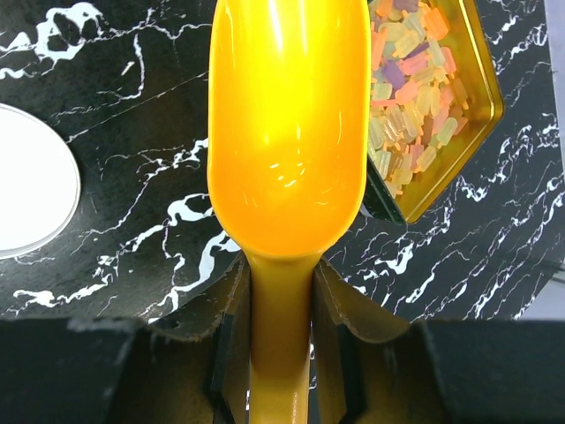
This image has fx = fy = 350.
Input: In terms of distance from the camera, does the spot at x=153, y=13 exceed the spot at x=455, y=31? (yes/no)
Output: no
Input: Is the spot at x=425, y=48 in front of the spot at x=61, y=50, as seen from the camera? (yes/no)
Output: no
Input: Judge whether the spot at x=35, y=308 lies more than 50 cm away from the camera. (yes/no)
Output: no
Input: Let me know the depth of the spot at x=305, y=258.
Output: roughly 12.0 cm
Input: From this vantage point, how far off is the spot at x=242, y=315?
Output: roughly 10.4 cm
